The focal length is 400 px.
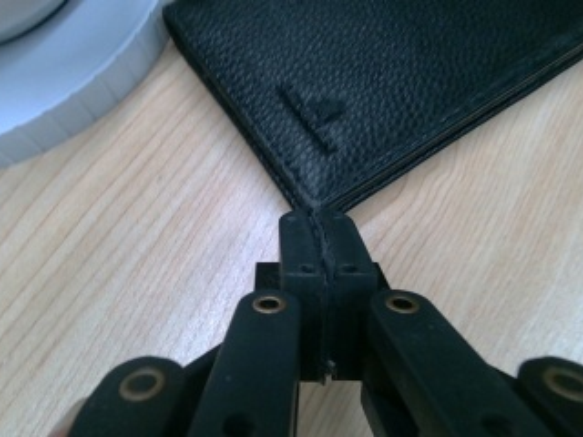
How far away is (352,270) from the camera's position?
7.9 centimetres

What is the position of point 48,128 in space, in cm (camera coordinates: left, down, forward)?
(8.1, -3.0, 12.7)

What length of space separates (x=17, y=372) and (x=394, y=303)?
0.354ft

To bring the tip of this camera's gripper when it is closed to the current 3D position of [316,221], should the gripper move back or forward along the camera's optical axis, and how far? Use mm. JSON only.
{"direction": "back", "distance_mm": 22}

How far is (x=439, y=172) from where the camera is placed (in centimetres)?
13.1

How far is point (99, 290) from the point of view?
117 mm

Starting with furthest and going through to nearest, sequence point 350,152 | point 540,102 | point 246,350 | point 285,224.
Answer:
1. point 540,102
2. point 350,152
3. point 285,224
4. point 246,350

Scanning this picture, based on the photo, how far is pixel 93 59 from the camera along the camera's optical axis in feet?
0.42

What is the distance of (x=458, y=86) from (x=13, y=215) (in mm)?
149

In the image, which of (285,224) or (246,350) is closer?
(246,350)

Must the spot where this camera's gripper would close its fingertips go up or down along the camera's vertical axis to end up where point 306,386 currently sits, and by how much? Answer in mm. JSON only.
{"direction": "down", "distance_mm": 39}

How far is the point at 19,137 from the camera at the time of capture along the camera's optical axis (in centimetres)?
12.4

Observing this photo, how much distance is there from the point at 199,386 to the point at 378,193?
86 millimetres

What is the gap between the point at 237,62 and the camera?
12.8 cm

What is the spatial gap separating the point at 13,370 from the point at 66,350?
0.02 m

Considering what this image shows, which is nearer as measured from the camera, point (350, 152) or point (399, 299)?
point (399, 299)

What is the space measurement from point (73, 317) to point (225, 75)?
0.289 ft

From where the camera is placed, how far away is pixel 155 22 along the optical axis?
140 millimetres

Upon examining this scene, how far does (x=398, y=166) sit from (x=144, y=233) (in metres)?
0.08

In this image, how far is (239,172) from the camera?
131 millimetres

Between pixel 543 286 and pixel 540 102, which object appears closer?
pixel 543 286

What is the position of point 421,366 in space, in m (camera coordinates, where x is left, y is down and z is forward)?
(-0.019, 0.021, 0.057)

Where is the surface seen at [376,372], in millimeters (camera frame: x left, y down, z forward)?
(-16, 29, 74)

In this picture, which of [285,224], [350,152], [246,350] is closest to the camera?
[246,350]

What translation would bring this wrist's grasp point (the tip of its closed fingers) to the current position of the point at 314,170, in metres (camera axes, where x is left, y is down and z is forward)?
(-0.003, -0.021, 0.001)

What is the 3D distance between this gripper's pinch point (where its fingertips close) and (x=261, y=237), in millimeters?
16

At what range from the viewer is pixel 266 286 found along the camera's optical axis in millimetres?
87
